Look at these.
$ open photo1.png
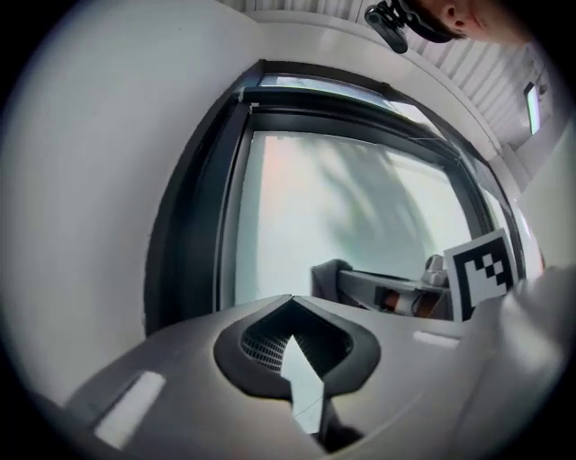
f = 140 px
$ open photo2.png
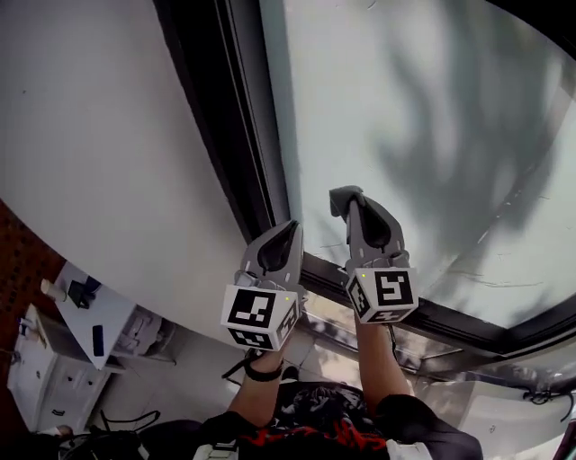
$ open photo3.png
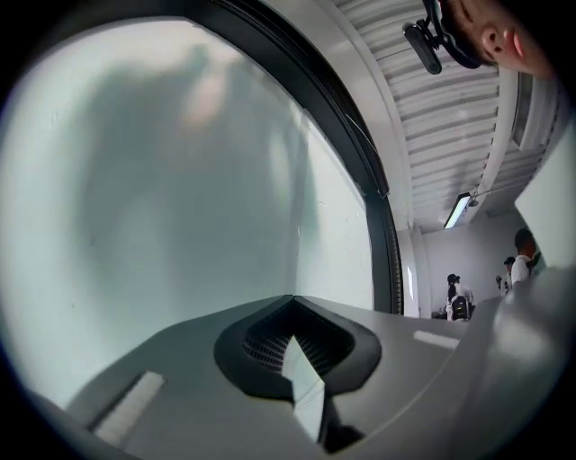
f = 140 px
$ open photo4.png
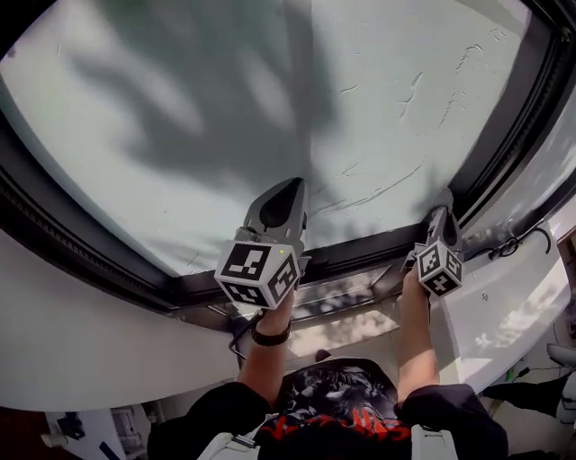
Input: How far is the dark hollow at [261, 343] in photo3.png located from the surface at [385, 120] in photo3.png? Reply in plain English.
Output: Straight line: 151.5 cm.
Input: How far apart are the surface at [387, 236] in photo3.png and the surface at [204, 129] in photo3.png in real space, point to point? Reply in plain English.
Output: Roughly 54.1 cm in a straight line.
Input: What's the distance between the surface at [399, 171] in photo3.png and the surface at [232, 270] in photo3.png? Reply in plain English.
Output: Around 193.2 cm, point to point.
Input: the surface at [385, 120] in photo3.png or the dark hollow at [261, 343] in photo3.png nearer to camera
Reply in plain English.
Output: The dark hollow at [261, 343] in photo3.png sits closer.
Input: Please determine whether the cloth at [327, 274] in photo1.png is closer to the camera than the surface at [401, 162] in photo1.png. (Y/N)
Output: Y
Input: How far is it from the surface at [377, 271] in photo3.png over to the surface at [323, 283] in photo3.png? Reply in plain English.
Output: Roughly 32.7 cm.
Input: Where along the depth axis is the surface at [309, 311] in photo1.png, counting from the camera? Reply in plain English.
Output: I'd say 8.1 cm.
